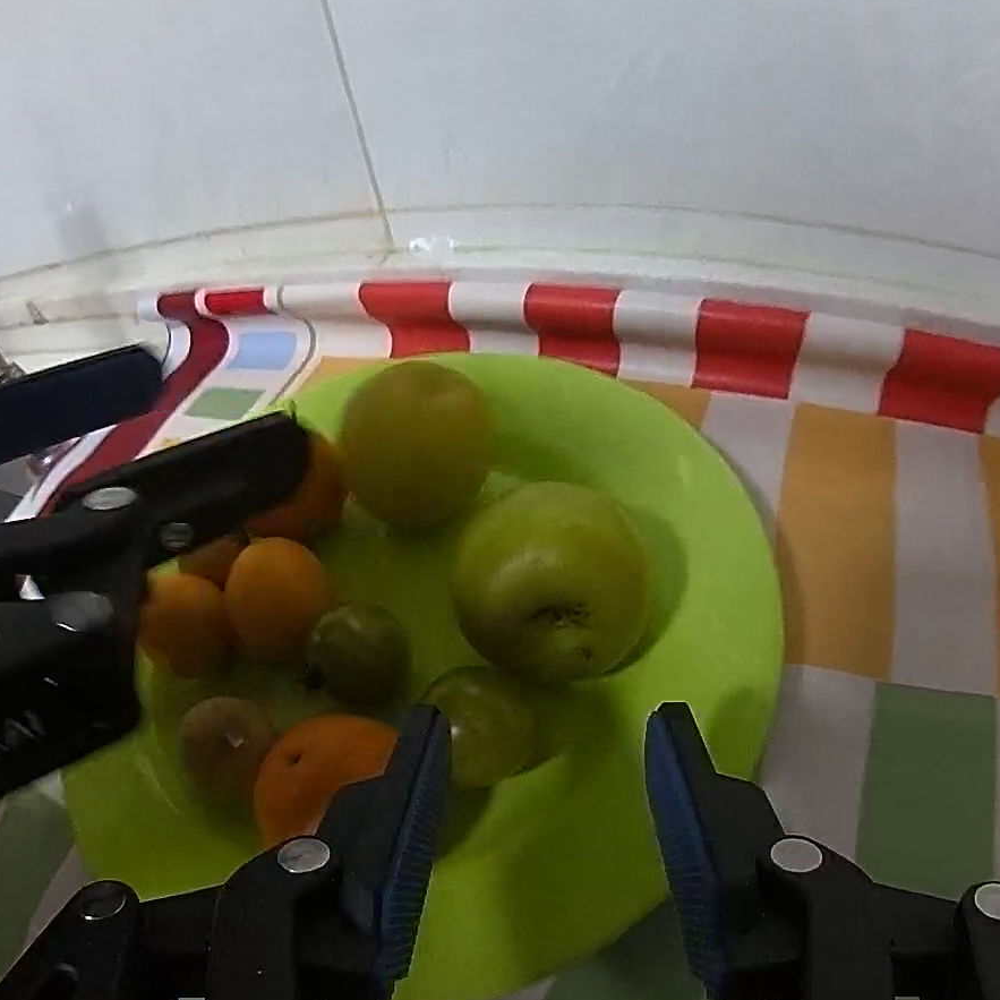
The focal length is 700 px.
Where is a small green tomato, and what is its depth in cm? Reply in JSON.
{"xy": [483, 721], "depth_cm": 15.6}
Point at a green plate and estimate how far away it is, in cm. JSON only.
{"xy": [720, 484], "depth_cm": 19.7}
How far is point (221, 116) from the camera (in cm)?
24.3
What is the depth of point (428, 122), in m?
0.23
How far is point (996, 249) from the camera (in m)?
0.19
